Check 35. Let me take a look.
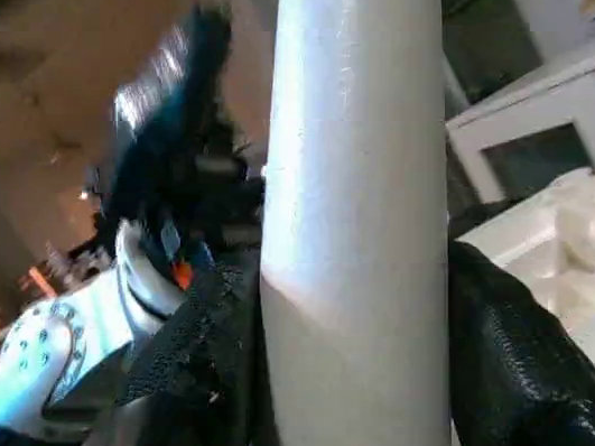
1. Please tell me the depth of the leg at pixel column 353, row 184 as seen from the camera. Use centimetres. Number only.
8.3
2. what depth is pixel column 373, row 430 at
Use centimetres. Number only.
7.4
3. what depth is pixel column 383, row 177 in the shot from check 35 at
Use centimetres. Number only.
8.3
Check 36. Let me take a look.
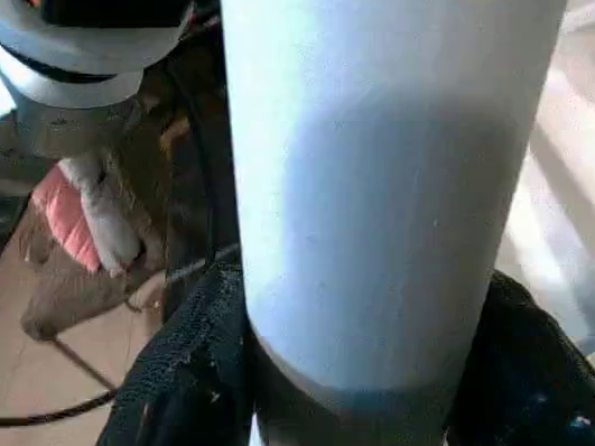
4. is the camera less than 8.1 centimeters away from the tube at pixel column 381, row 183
Yes
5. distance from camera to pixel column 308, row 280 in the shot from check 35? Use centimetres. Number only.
8.1
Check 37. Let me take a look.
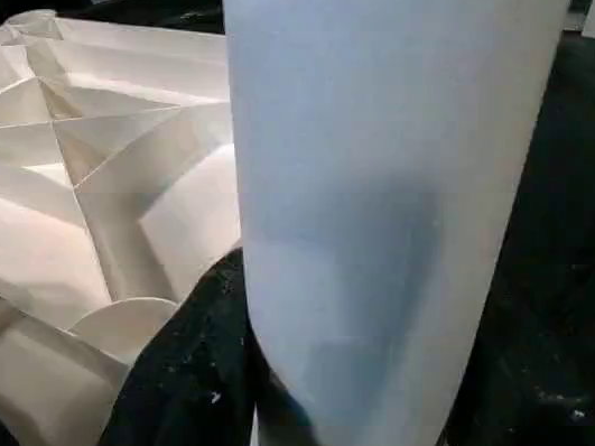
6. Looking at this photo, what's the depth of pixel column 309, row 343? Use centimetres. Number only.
6.3
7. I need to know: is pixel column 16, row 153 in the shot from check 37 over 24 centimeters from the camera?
Yes
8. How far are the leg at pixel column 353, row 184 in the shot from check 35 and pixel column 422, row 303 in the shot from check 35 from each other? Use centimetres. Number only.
2.6
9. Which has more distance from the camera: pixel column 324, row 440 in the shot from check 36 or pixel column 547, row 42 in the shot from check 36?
pixel column 324, row 440 in the shot from check 36
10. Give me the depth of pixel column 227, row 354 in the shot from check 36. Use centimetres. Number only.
7.1
